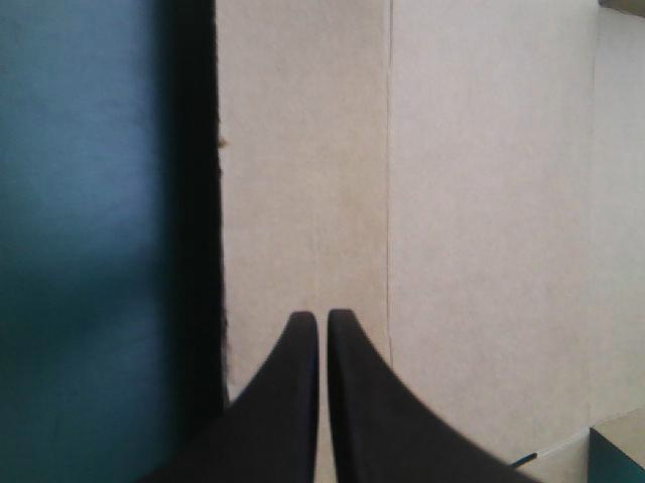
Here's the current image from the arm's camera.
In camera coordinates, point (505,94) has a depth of 11.3 inches.
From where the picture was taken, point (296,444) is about 2.6 inches away.
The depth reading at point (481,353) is 11.0 inches.
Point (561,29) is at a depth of 12.5 inches.
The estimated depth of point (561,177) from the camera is 12.7 inches.
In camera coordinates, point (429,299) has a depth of 10.1 inches.
